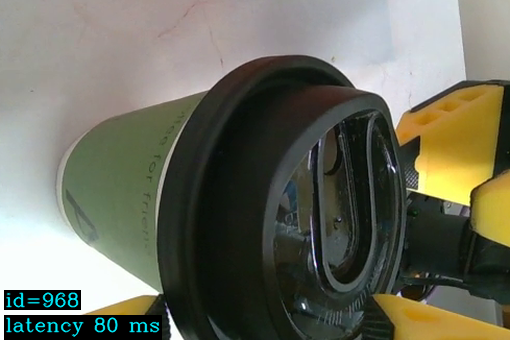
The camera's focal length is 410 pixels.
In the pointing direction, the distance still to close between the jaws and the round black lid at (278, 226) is one centimetre.
